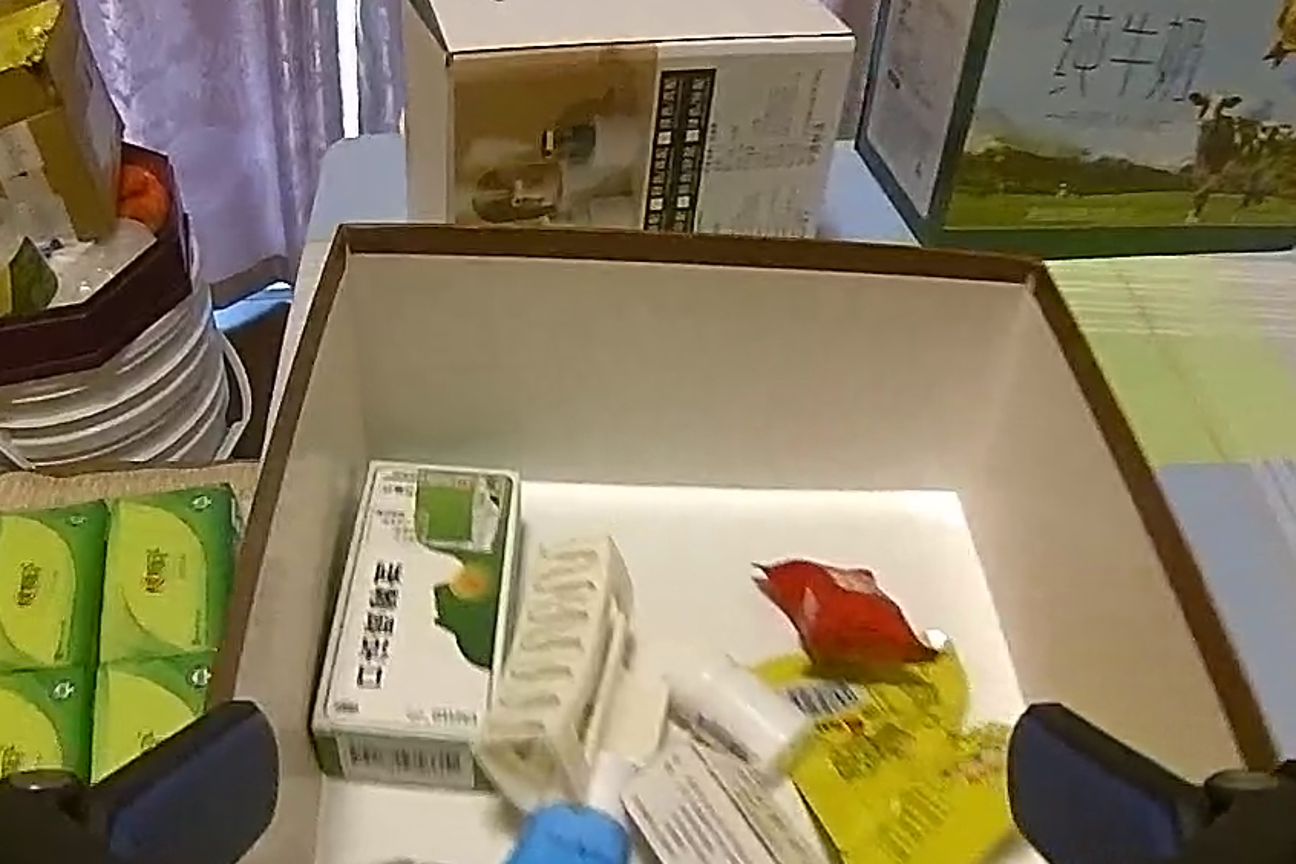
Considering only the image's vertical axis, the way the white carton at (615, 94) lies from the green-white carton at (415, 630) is up.
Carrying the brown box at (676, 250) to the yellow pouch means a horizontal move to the right in the frame.
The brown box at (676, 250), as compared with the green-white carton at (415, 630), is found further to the right in the image.
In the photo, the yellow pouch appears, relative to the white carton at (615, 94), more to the right.
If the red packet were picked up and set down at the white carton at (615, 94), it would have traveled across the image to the left.
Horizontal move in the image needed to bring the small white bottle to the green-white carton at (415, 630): left.
